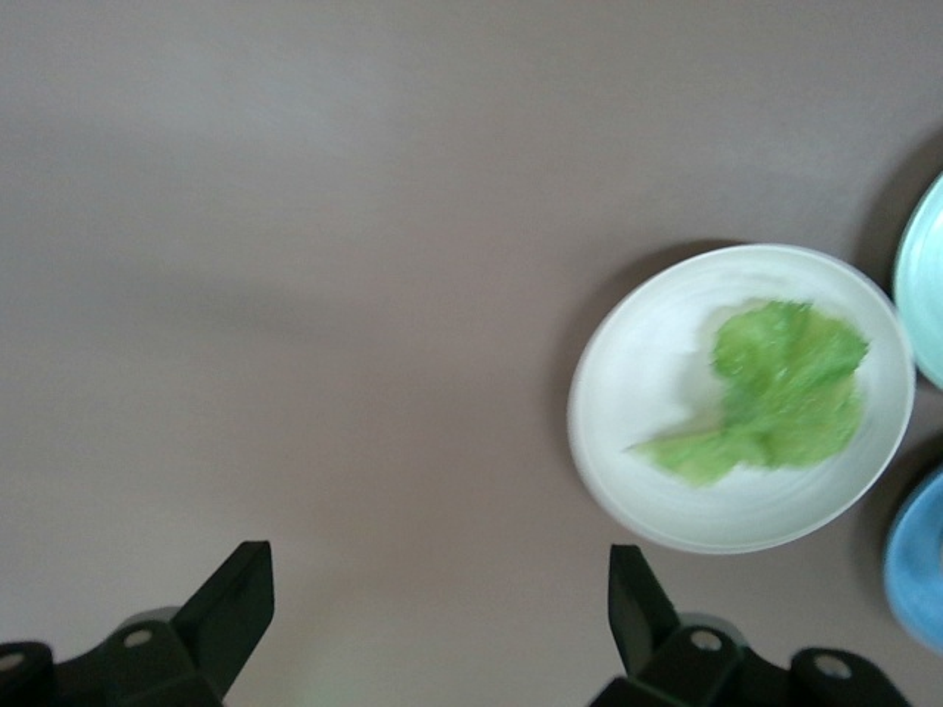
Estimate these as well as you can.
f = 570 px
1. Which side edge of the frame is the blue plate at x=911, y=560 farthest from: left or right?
Left.
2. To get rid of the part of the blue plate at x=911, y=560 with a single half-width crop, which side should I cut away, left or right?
Right.
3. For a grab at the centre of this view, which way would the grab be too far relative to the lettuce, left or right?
Left.
